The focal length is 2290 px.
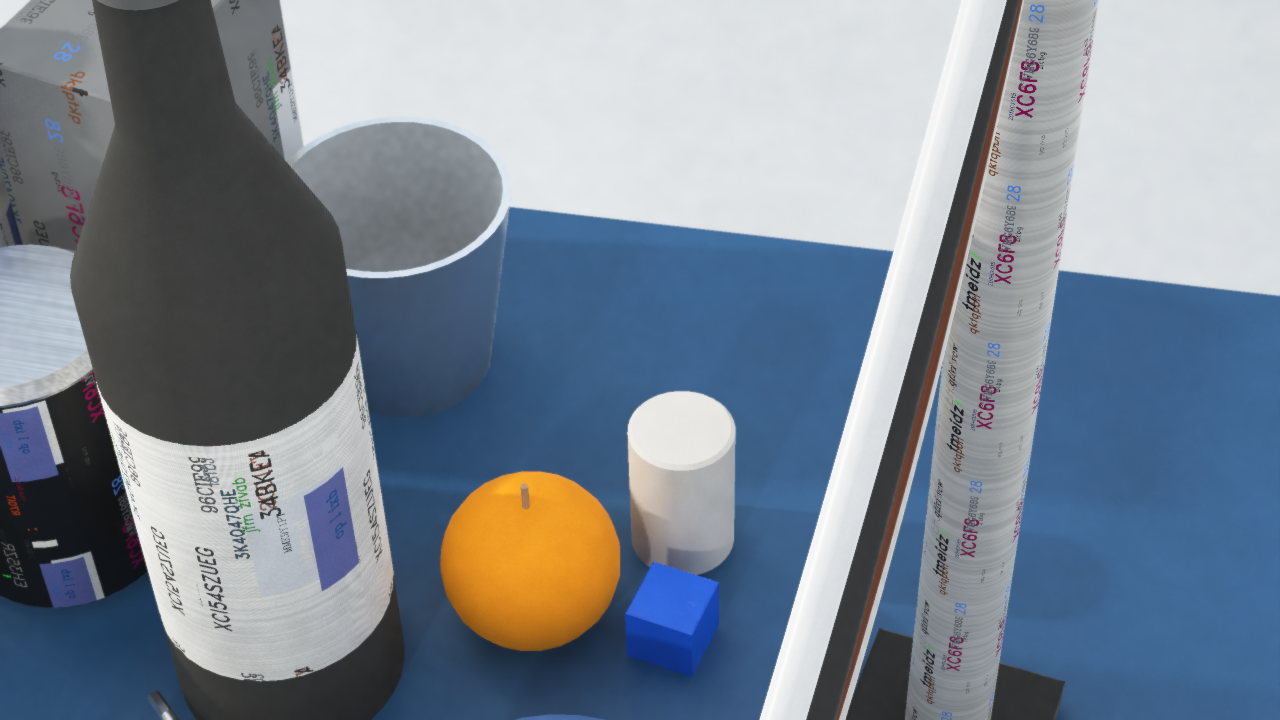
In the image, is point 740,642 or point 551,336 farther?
point 551,336

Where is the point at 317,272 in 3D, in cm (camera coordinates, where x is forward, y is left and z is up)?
(62.9, 8.9, 2.4)

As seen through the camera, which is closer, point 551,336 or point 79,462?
point 79,462

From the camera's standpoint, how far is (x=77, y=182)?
2.569ft

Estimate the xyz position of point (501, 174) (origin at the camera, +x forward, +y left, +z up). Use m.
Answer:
(0.820, 0.050, 0.066)

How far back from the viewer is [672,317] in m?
0.887

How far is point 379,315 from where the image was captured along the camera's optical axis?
0.802 meters

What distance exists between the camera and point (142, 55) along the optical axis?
573 mm

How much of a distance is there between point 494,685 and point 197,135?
0.250 metres

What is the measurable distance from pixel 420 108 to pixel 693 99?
11.07 inches

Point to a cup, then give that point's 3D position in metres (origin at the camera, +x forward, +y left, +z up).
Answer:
(410, 222), at (0.868, 0.087, 0.052)

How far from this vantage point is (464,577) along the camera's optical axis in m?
0.747

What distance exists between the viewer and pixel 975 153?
46.5 centimetres

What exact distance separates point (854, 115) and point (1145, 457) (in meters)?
1.532

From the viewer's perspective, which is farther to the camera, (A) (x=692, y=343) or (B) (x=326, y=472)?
(A) (x=692, y=343)

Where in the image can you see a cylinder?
(682, 481)

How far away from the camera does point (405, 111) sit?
235.6 centimetres

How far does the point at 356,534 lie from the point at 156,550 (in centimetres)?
6.0

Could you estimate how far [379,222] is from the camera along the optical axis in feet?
2.842
